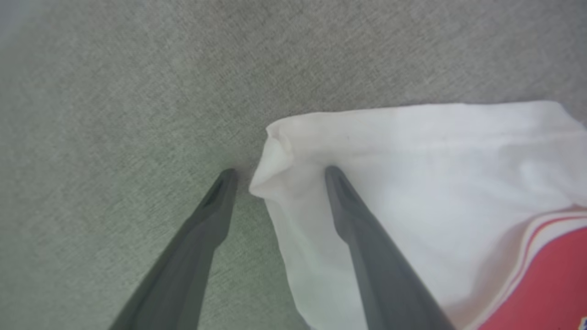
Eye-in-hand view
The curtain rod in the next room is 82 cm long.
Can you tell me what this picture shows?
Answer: Two dark gripper fingers are positioned around the edge of a white piece of fabric with a red section, lying on a plain grey surface.
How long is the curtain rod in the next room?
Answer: The curtain rod in the next room is 82 cm long.
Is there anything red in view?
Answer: Yes, there is a red area at the lower right.
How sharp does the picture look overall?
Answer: Somewhat soft and blurry
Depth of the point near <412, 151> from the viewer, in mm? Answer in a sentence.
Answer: In camera coordinates, the point near <412, 151> has a depth of 93 mm.
